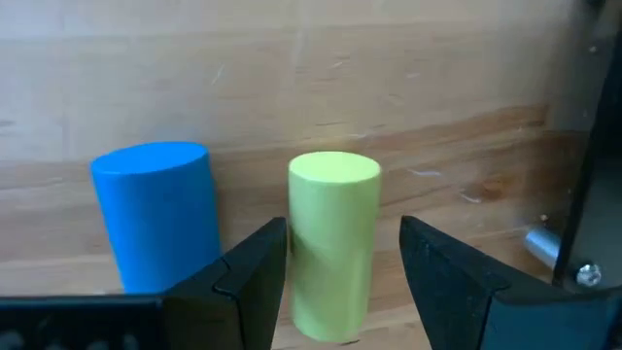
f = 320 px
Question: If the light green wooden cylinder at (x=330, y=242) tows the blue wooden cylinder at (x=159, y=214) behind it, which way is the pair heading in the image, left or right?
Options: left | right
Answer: right

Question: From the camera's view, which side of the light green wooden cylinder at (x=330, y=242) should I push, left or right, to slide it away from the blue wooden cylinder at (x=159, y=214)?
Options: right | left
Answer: left

